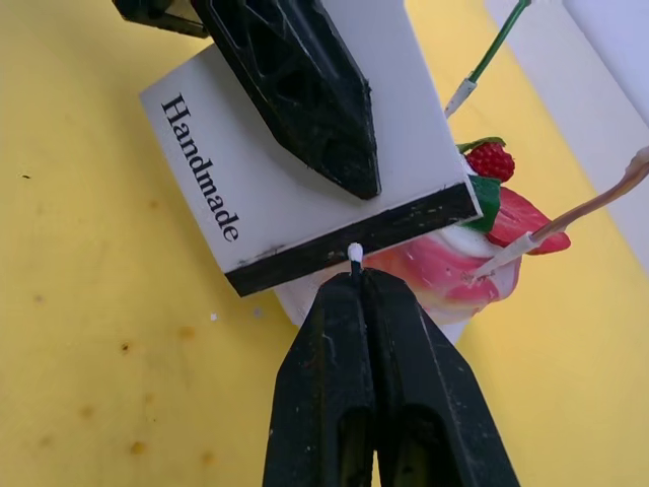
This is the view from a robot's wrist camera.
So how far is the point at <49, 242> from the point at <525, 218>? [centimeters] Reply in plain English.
The point at <49, 242> and the point at <525, 218> are 18 cm apart.
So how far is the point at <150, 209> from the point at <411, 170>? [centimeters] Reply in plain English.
The point at <150, 209> and the point at <411, 170> are 12 cm apart.
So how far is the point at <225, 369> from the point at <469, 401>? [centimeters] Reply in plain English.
The point at <225, 369> and the point at <469, 401> are 12 cm apart.
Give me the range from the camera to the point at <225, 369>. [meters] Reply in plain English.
The camera is separated from the point at <225, 369> by 0.16 m.
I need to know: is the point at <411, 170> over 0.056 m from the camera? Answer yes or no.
yes
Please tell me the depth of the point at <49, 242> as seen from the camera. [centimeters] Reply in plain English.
The point at <49, 242> sits 15 cm from the camera.
